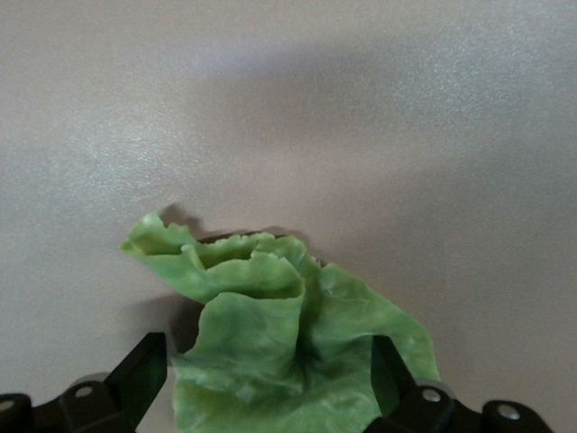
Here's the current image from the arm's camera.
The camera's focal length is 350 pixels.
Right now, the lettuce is 3.2 cm from the gripper tips.
